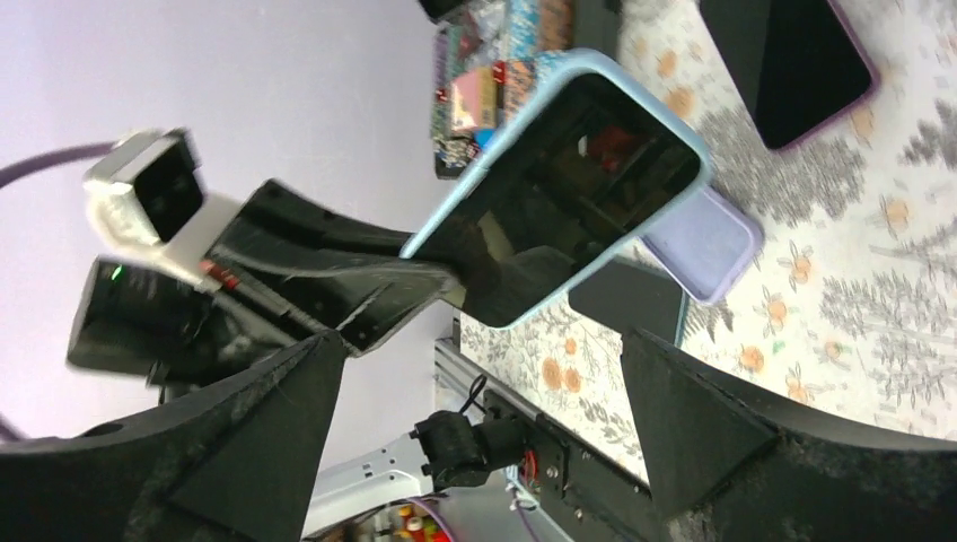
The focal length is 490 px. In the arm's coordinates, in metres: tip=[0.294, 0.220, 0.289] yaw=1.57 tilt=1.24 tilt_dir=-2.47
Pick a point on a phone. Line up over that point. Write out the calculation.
Phone: at (576, 186)
Where the gripper would land: (901, 295)
Offset right in the picture ≈ -0.027 m
Offset up in the picture ≈ 0.052 m
Picture right, in the arm's axes = (cos(yaw), sin(yaw)) = (cos(1.57), sin(1.57)) = (0.001, 1.000)
Picture up, in the arm's axes = (-sin(yaw), cos(yaw)) = (-1.000, 0.001)
Move = offset right × picture right + offset up × picture up = -0.027 × (0.001, 1.000) + 0.052 × (-1.000, 0.001) = (-0.052, -0.027) m
Goal = tip + move = (0.294, 0.220) + (-0.052, -0.027) = (0.242, 0.193) m
Length of the move = √((-0.052)² + (-0.027)²) = 0.059 m
Already lined up (within 0.02 m)? 0.059 ≥ 0.02, so no
